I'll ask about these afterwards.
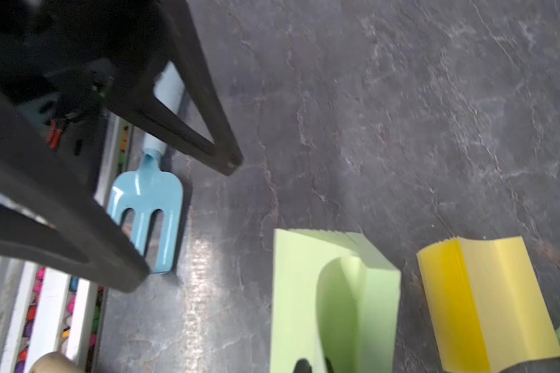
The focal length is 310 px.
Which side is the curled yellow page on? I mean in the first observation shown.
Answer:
right
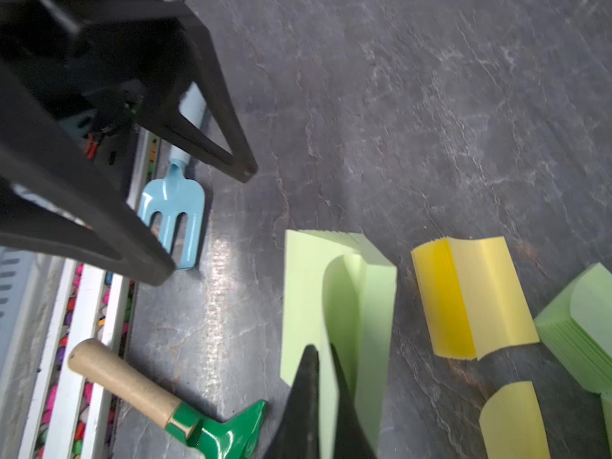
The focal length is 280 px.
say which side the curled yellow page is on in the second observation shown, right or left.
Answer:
right
